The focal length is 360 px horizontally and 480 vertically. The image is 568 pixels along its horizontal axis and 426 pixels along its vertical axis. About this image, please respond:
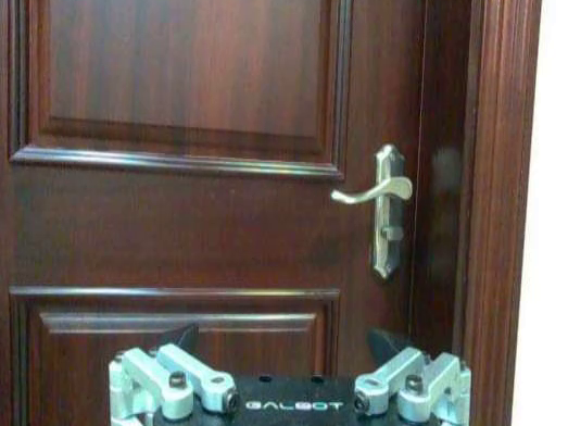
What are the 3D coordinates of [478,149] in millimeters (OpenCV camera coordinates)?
(243, -60, 459)

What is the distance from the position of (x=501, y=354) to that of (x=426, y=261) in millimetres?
126

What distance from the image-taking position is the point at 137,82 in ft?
1.549

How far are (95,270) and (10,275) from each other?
4.21 inches

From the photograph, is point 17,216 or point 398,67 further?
point 398,67

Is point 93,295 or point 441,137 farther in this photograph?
point 441,137

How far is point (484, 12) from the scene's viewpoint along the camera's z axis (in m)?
0.454

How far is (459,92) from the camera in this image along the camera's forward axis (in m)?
0.483

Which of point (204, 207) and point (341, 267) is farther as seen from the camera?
point (341, 267)

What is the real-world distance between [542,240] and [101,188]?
1.965 feet

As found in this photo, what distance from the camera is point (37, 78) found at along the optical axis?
44.7 centimetres

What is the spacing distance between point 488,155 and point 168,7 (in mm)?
440

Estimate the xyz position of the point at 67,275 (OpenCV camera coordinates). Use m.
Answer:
(-0.293, 0.064, 0.464)

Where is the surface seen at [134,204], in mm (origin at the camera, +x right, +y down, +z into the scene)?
(-206, -8, 477)

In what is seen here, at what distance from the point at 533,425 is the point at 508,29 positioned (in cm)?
40.1

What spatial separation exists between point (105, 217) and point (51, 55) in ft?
0.565

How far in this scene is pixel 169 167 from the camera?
19.09 inches

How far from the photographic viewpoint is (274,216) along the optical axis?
0.517 metres

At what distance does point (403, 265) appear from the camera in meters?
0.557

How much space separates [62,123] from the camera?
0.455 m

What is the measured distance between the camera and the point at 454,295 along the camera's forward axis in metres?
0.481
